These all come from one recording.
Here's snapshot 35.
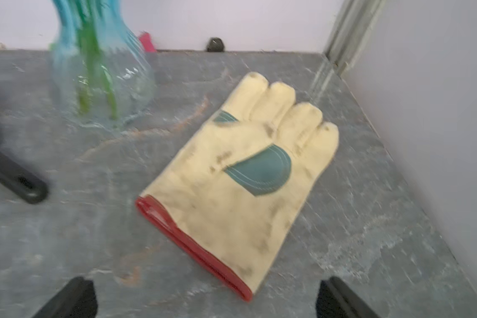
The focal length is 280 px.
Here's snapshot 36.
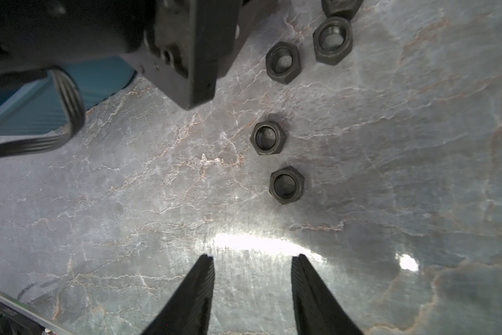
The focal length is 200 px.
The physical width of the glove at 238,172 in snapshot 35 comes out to 13 cm.
